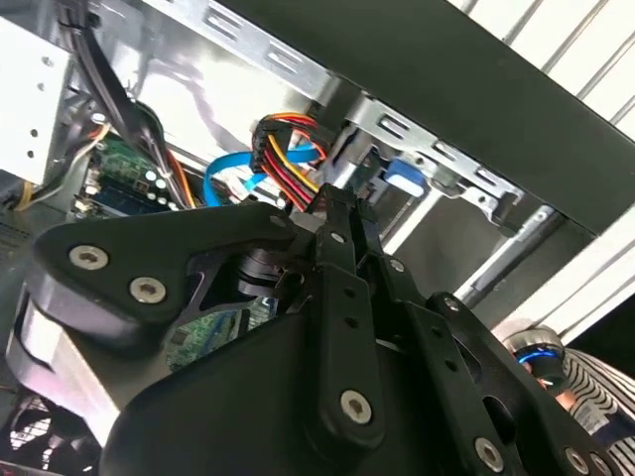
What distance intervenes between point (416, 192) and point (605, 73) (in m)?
0.25

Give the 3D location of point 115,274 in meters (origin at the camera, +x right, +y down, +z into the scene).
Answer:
(-0.037, 0.007, 0.072)

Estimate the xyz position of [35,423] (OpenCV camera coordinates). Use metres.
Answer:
(-0.238, 0.161, 0.330)

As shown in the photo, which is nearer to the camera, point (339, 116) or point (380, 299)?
point (380, 299)

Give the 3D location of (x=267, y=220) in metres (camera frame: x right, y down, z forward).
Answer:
(-0.014, -0.004, 0.113)

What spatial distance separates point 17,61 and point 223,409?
5.93 inches

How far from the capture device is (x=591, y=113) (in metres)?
0.14

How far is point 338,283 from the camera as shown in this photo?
0.316ft

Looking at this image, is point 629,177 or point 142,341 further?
point 629,177

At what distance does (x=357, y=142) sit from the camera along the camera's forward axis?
0.19m

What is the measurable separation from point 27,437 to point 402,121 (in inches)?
15.14

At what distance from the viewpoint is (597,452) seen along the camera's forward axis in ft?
0.28

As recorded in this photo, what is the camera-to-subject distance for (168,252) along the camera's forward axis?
0.273 feet

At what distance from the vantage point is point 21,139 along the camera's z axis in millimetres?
155

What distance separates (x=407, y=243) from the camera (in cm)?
30.8

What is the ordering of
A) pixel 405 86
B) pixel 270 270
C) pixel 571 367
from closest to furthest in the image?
pixel 270 270 < pixel 405 86 < pixel 571 367

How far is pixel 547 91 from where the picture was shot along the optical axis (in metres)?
0.14

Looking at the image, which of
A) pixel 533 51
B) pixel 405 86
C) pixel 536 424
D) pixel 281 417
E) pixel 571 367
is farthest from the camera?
pixel 571 367

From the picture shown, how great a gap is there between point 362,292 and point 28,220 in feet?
1.12

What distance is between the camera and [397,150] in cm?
16.5

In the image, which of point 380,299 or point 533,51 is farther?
point 533,51

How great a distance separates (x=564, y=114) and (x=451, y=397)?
0.382ft
